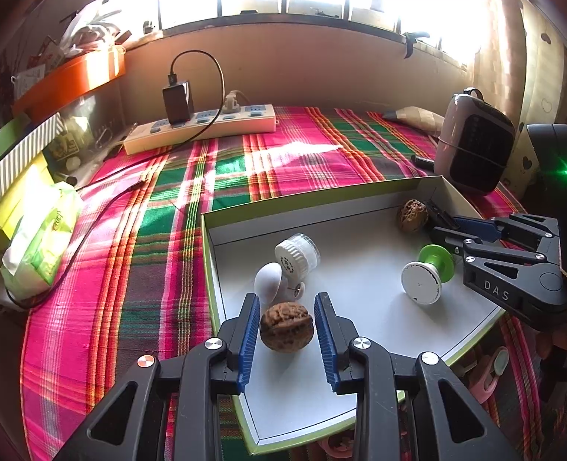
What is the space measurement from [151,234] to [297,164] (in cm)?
17.3

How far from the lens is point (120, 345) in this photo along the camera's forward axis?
0.375 feet

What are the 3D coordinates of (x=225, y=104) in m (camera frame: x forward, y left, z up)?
(0.323, 0.095, 0.207)

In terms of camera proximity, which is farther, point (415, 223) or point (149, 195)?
point (149, 195)

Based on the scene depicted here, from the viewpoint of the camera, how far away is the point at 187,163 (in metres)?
0.266

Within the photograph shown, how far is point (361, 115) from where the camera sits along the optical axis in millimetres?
418

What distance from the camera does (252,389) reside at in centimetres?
10.4

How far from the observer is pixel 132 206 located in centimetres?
21.0

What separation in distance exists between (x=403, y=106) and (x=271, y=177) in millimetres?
487

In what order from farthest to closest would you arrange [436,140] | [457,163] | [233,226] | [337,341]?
[436,140], [457,163], [233,226], [337,341]

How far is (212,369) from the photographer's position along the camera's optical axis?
2.61 inches

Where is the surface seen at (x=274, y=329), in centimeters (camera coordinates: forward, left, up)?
(10.9, 0.5, -5.0)

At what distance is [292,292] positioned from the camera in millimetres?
143

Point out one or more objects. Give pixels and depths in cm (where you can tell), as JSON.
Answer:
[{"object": "white capped jar", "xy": [297, 251], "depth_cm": 13.9}, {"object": "tissue pack", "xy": [41, 242]}, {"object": "brown walnut", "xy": [287, 331], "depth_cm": 10.8}, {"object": "white knob", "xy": [269, 283], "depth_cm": 12.8}, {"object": "green-and-white spool", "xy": [428, 273], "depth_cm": 12.2}, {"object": "white power strip", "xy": [201, 127], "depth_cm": 30.0}]

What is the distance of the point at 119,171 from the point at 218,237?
0.240m

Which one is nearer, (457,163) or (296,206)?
(296,206)

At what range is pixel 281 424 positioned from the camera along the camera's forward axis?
9.0 centimetres

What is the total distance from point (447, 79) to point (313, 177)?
0.582 metres
